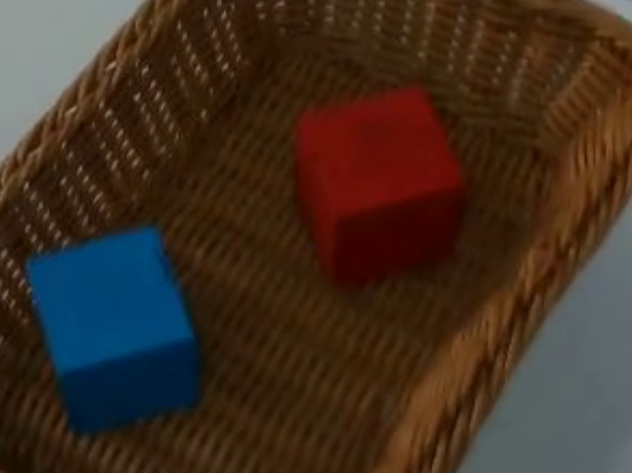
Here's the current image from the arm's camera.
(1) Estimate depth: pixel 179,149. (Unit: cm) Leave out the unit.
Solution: 53.7
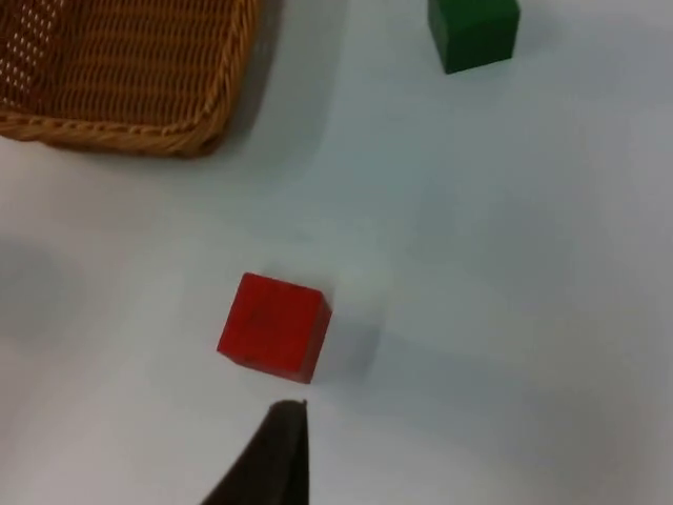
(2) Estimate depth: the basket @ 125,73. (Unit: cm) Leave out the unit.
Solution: 47.6
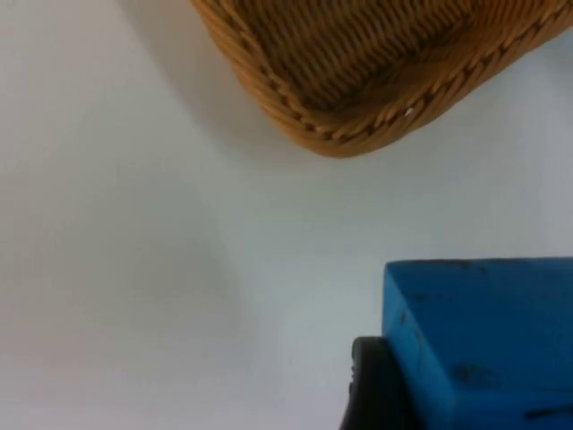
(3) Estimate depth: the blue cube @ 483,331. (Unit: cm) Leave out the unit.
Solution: 8.5
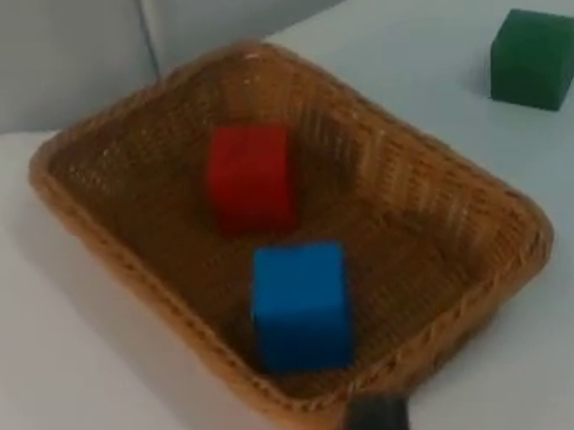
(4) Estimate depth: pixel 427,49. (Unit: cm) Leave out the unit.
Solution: 80.3
